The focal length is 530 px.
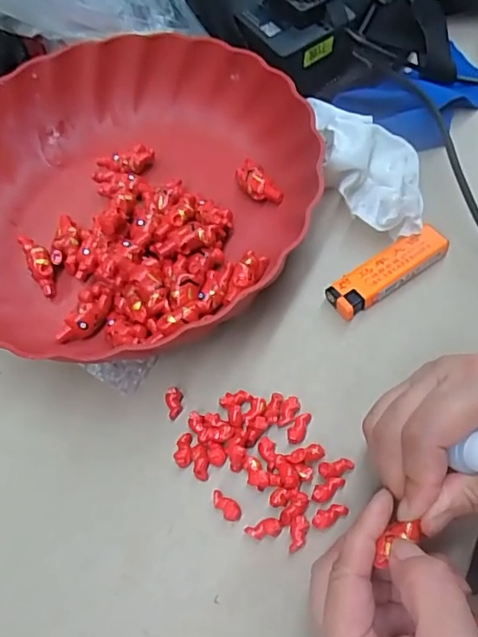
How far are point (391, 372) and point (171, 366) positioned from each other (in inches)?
5.08

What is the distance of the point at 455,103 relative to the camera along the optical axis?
38.1 cm

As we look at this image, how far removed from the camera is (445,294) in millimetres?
322

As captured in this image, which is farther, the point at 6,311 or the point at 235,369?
the point at 6,311

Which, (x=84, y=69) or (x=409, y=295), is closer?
(x=409, y=295)

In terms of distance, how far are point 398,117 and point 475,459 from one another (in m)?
0.261

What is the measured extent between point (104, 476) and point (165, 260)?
0.131 m

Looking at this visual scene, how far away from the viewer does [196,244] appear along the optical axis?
0.332 meters

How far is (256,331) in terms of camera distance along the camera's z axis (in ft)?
1.047

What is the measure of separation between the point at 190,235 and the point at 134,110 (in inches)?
5.80

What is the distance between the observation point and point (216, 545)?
0.263 metres

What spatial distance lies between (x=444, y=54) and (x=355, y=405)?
29.0cm

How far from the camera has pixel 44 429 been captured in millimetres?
318

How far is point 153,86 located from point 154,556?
12.78 inches

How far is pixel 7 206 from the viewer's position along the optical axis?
1.317 ft

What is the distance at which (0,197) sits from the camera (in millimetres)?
401

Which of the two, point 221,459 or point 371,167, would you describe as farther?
point 371,167

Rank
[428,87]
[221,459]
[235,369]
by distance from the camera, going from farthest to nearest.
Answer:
[428,87]
[235,369]
[221,459]

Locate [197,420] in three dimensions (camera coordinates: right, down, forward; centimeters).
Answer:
(-2.2, 5.7, 29.4)

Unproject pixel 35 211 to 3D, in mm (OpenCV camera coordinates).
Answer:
(-143, -73, 405)

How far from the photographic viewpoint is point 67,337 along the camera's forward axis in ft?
1.079

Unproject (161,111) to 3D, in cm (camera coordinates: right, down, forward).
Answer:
(-5.5, -15.0, 41.7)

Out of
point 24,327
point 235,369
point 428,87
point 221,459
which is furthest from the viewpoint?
point 428,87
